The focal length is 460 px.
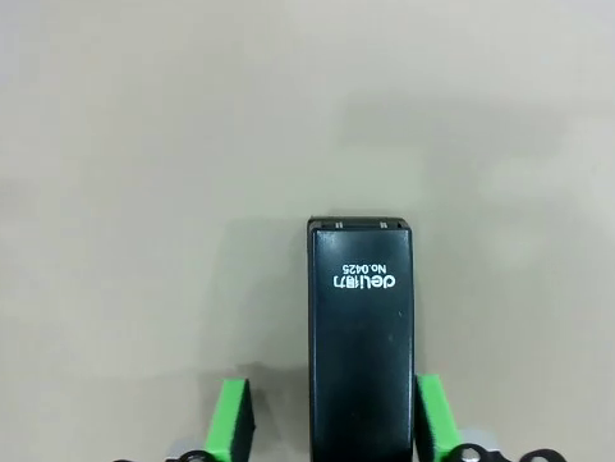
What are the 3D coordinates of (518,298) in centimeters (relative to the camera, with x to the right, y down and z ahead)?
(7.5, 2.3, 15.2)

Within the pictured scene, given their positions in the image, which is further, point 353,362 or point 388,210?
point 388,210

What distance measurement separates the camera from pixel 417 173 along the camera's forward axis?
0.150 metres

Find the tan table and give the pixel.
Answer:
(109,143)

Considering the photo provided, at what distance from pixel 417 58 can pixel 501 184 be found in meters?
0.052

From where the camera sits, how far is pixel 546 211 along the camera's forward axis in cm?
14.9

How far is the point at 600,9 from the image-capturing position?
142mm

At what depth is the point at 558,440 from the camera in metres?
0.155

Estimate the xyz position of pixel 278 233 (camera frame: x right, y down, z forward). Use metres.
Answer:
(-0.010, 0.001, 0.154)

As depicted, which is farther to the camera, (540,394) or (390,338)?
(540,394)

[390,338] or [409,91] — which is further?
[409,91]

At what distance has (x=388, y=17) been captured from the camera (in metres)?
0.147

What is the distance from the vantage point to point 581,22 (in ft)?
0.469

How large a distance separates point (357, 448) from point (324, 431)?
11 mm

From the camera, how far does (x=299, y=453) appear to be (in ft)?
0.523

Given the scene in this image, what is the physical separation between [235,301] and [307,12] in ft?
0.336

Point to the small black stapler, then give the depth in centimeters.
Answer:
[359, 334], 11.7 centimeters

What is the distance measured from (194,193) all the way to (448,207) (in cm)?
8.5

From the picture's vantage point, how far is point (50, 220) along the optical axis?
15.7 cm
